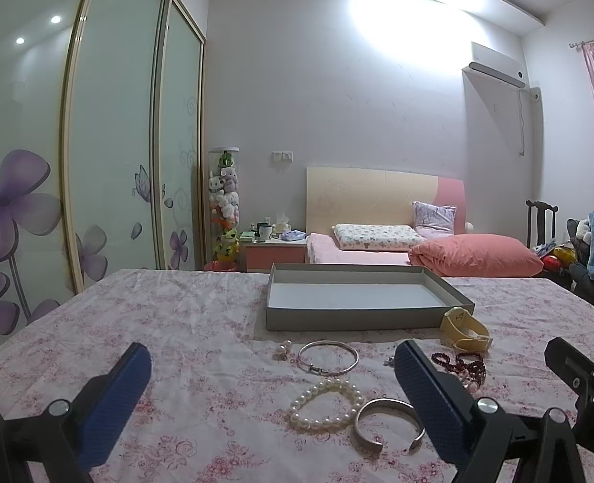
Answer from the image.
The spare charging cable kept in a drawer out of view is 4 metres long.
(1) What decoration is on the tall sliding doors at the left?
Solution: The doors are decorated with large purple flowers.
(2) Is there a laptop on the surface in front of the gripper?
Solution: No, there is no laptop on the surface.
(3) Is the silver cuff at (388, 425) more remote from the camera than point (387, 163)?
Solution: No.
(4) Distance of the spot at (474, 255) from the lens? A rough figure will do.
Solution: It's about 1.28 m away.
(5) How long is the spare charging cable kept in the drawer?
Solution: The spare charging cable is 4 metres long.
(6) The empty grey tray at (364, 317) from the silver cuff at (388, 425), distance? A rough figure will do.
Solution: Estimated: 0.18 m.
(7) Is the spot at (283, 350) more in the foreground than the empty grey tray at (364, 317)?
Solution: Yes.
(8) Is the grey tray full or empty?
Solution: It is empty.
